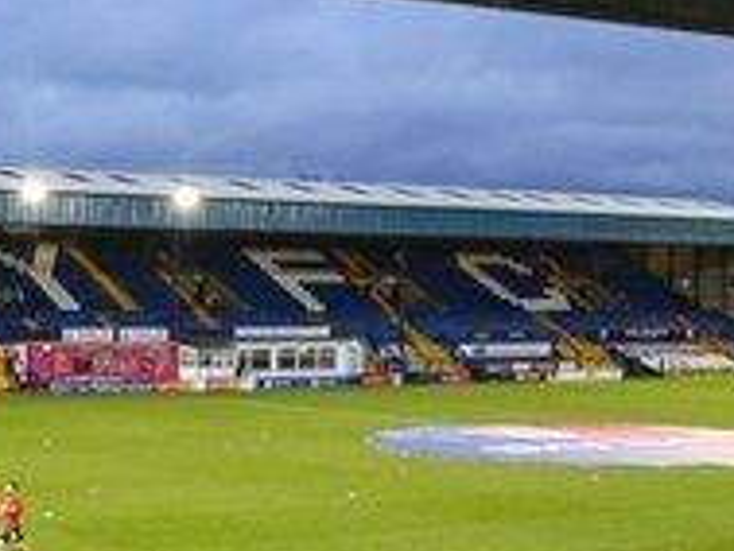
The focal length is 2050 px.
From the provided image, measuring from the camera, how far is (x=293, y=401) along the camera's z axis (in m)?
67.6

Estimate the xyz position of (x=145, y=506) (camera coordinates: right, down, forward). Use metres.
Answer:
(-4.31, 4.50, 39.75)

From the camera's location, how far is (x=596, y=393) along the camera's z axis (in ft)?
240

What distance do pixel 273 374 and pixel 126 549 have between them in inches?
1599

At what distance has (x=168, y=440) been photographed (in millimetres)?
53260

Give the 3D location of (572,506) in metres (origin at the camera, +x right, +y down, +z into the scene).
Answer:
(4.10, 4.61, 40.81)

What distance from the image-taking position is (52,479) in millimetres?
43921

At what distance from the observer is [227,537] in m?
36.0

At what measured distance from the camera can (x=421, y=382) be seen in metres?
77.7

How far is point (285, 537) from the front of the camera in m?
36.1

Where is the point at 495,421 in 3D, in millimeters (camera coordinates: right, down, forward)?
(3811, 4342, 60999)

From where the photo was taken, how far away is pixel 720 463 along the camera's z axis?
49.4m

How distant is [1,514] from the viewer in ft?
108

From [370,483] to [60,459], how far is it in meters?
8.09
